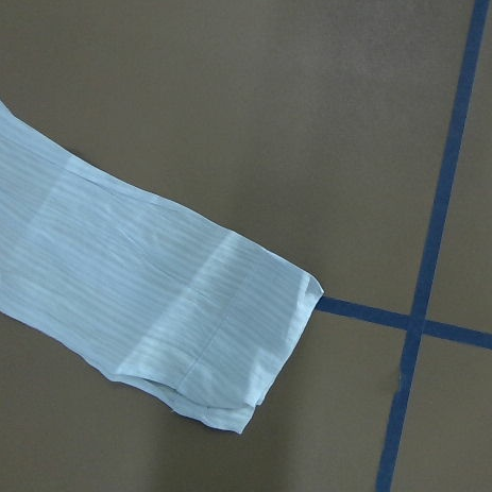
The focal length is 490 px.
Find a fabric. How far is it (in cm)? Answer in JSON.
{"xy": [180, 308], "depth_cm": 32.9}
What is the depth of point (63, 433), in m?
0.330
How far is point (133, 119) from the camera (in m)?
0.344
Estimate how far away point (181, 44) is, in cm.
34.7
